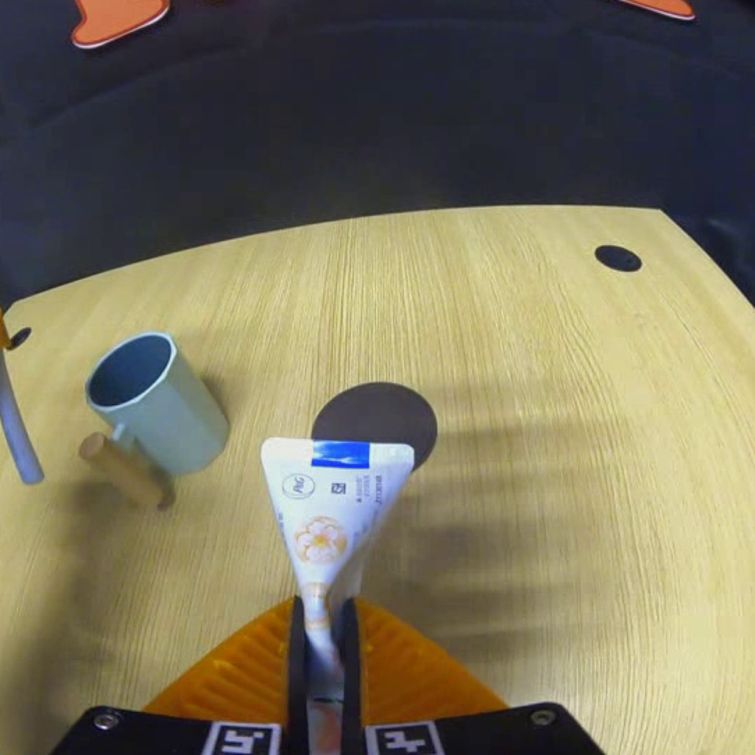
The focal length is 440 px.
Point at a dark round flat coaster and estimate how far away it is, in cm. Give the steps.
Location: (378, 414)
Edge pixels: (326, 402), (436, 435)
Apparent span = √((436 - 326)² + (435 - 402)²) = 115 px
Physical span ≈ 8.6 cm
Depth = focal length × physical span / apparent span = 440 × 8.6 / 115 = 32.9 cm
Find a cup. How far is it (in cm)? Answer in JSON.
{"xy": [156, 401], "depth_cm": 27.5}
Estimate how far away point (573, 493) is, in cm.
24.2
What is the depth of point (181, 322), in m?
0.463
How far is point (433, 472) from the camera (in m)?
0.278
